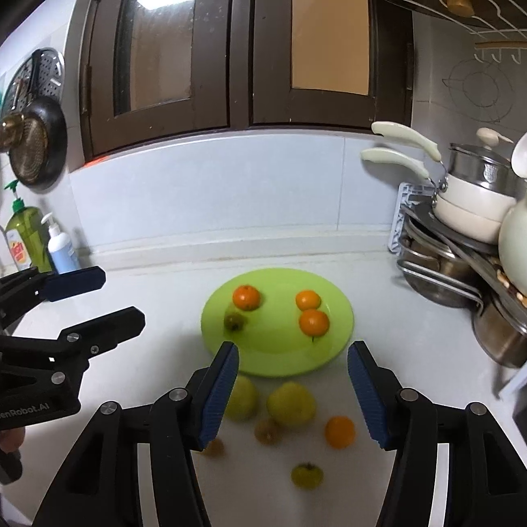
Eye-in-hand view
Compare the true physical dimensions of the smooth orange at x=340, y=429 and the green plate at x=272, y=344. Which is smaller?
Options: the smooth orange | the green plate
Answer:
the smooth orange
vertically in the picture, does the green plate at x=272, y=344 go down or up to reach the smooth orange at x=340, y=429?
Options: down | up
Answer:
down
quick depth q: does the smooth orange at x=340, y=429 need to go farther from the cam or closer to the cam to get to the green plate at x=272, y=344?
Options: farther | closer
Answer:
farther
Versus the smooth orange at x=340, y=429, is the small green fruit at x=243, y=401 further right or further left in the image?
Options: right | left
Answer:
left
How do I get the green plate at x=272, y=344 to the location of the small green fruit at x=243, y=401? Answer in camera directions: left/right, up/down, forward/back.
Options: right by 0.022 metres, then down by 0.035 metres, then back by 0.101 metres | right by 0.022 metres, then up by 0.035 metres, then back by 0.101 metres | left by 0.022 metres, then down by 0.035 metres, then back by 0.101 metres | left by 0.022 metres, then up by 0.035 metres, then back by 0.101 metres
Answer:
left by 0.022 metres, then down by 0.035 metres, then back by 0.101 metres
